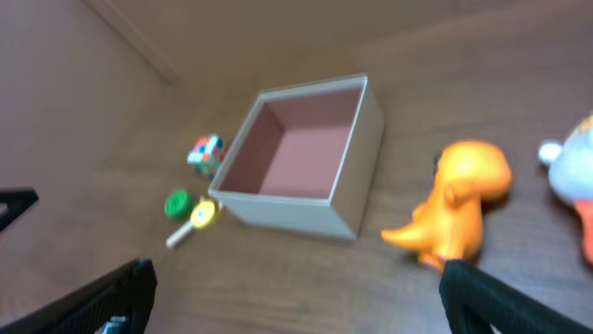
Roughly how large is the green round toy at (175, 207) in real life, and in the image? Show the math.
Actual size ~ 5.5 cm
Edges: (167, 216), (189, 194)
Size in pixels = sqrt((189 - 167)**2 + (216 - 194)**2) = 31 px
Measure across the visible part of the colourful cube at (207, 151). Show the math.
Actual size ~ 7.9 cm
Edges: (198, 171), (216, 135)
Size in pixels = sqrt((216 - 198)**2 + (171 - 135)**2) = 40 px
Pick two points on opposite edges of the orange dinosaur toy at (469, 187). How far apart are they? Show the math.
Actual size ~ 13.7 cm
Edges: (419, 255), (499, 149)
Size in pixels = sqrt((499 - 419)**2 + (255 - 149)**2) = 133 px
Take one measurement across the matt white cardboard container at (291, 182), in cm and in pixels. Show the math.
Actual size ~ 21.0 cm
Edges: (238, 133), (374, 166)
Size in pixels = sqrt((374 - 238)**2 + (166 - 133)**2) = 140 px
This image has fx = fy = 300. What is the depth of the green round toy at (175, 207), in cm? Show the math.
Depth = focal length * actual size / size in pixels = 300 * 5.5 / 31 = 53.2 cm
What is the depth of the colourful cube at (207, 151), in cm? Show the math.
Depth = focal length * actual size / size in pixels = 300 * 7.9 / 40 = 59.2 cm
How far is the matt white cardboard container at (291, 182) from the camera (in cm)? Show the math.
Depth = focal length * actual size / size in pixels = 300 * 21.0 / 140 = 45.0 cm
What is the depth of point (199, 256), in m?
0.480
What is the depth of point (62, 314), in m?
0.061
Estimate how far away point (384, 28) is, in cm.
60.3
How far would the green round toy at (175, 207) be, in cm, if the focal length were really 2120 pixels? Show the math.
Depth = focal length * actual size / size in pixels = 2120 * 5.5 / 31 = 376.1 cm
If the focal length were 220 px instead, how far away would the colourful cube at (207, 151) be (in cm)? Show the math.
Depth = focal length * actual size / size in pixels = 220 * 7.9 / 40 = 43.5 cm
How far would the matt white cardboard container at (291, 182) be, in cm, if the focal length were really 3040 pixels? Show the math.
Depth = focal length * actual size / size in pixels = 3040 * 21.0 / 140 = 456.0 cm
